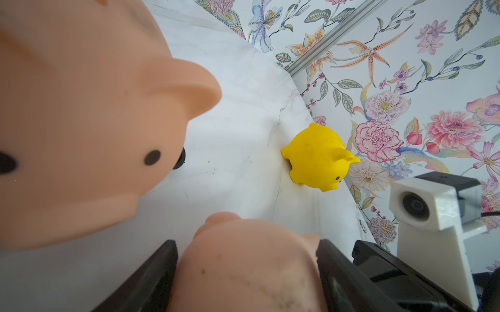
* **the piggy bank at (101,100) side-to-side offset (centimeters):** 4.5 left
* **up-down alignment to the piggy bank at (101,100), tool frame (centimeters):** 7.7 up
